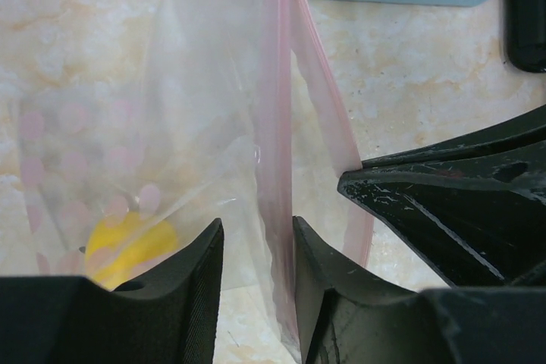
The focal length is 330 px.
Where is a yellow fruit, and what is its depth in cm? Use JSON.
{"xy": [153, 242], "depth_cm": 31.0}
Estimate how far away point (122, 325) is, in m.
0.043
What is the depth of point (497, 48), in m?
0.312
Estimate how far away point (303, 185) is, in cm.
31.3
